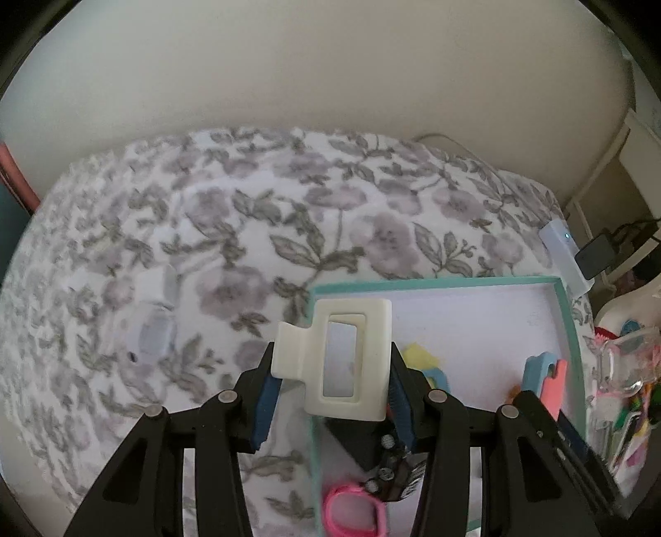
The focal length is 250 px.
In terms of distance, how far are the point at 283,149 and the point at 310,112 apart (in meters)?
0.102

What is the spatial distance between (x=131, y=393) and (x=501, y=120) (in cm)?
62.4

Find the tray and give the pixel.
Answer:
(571, 330)

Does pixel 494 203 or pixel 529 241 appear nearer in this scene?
pixel 529 241

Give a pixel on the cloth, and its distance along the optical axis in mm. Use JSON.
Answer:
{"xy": [247, 231], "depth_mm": 261}

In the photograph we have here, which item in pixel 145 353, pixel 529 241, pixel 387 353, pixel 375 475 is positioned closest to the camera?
pixel 387 353

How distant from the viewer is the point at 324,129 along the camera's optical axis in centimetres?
34.9

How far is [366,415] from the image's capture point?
89 mm

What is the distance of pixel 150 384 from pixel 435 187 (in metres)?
0.399

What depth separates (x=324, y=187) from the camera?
0.288 m

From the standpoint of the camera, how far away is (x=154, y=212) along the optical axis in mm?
278

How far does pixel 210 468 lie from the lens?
46mm

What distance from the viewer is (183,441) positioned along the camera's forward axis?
6.2 cm

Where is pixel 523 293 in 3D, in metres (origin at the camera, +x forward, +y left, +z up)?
(0.228, -0.221, -0.011)

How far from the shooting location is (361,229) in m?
0.258

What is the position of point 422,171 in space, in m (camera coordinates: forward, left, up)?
(0.308, -0.127, 0.155)

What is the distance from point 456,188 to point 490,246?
0.095 meters

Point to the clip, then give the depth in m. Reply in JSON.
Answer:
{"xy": [336, 360], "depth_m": 0.203}

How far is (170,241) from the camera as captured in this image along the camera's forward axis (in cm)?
25.6

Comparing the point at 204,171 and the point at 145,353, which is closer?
the point at 145,353
